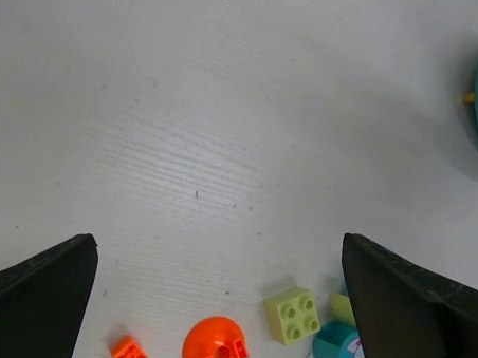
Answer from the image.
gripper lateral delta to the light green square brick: Right by 2 in
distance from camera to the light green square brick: 12 in
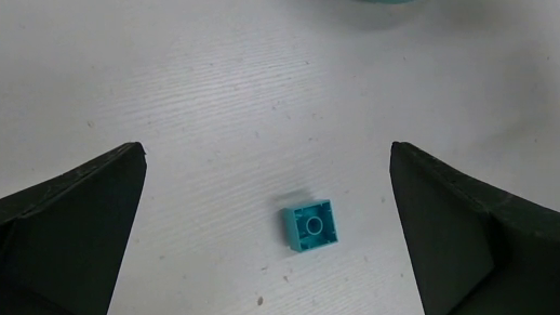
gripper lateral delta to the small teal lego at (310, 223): Right by 1 in
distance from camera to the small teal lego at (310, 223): 13 in
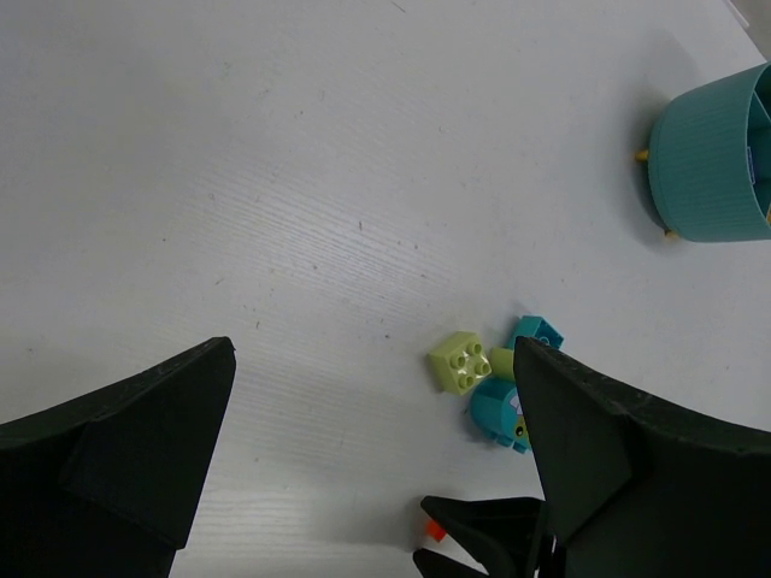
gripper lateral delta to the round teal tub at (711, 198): Right by 11 in
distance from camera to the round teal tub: 15 in
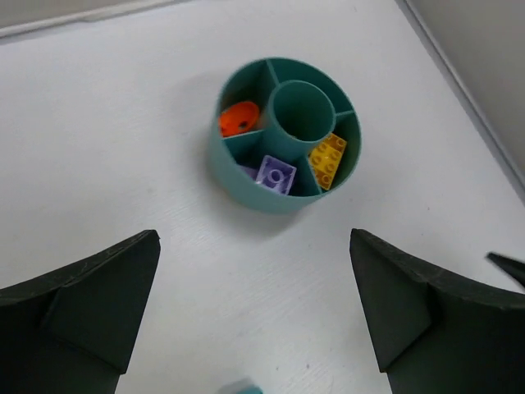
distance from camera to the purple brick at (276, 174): 12 in
